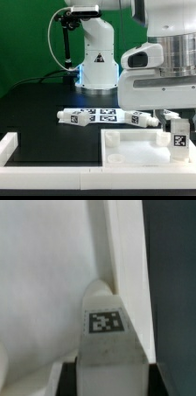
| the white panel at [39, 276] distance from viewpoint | 14.8 cm. |
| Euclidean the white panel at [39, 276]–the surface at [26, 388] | 6.4 cm. |
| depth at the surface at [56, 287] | 15.2 cm. |
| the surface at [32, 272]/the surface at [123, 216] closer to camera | The surface at [123, 216]. |
